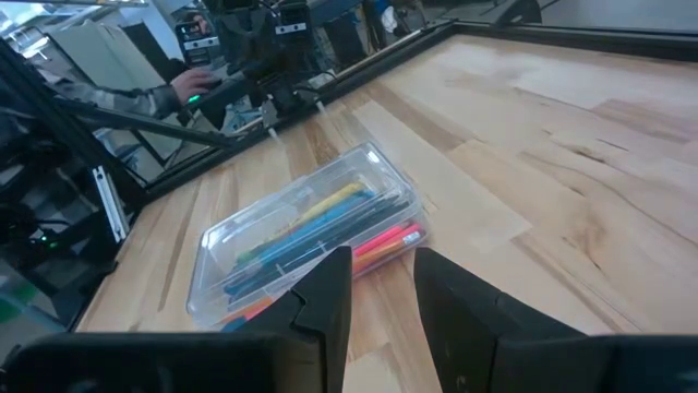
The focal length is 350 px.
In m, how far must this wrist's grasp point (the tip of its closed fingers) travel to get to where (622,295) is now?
0.172

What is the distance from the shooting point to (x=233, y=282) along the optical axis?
0.311 m

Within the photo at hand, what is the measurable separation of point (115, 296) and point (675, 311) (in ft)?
1.835

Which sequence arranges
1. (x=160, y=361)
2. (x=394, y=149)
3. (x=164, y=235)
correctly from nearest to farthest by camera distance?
(x=160, y=361) → (x=394, y=149) → (x=164, y=235)

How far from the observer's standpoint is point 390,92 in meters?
0.608

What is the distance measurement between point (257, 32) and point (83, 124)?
40.1 cm

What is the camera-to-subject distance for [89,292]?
509 mm

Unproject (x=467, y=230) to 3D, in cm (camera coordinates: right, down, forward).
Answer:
(9.4, 2.5, 28.7)

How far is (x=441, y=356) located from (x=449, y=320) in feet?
0.041

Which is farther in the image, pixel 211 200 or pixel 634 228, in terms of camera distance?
pixel 211 200

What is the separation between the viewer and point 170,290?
413 mm

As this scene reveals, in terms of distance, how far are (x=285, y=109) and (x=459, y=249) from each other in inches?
20.19

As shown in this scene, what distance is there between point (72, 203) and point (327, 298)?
2.780 ft

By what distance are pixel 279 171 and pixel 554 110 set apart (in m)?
0.371

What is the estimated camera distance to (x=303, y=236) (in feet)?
1.112

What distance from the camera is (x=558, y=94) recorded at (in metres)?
0.379

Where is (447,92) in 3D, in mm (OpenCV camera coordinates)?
(138, -154, 508)

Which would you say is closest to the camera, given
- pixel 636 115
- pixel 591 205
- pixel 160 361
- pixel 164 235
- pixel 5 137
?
pixel 160 361

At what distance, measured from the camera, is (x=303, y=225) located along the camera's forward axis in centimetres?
35.4

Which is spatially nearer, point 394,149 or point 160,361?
point 160,361

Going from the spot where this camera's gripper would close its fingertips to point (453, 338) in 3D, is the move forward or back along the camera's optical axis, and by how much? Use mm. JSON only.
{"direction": "back", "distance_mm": 33}

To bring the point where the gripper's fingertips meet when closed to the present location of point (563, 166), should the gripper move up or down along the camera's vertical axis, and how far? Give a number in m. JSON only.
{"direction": "up", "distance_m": 0.046}

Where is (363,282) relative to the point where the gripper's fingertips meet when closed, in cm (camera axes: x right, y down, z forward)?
(0.0, 4.9, 18.2)

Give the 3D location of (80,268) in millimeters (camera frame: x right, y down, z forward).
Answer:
(-486, 122, 630)

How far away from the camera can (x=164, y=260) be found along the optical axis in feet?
1.581

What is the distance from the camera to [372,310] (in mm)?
266

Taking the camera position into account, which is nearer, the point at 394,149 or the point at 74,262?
the point at 394,149
